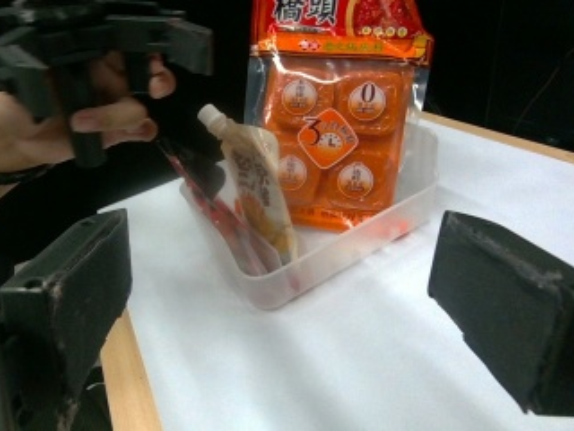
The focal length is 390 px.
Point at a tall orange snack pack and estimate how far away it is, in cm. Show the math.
Location: (341, 51)
Opposite edges: (246, 114), (417, 114)
Span in the image = 417 − 246 = 171 px
Actual span ≈ 17.6 cm
Distance from the camera = focal length × actual span / span in the image = 390 × 17.6 / 171 = 40.1 cm
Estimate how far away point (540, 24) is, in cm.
121.3
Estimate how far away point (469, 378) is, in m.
0.27
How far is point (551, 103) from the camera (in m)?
1.32
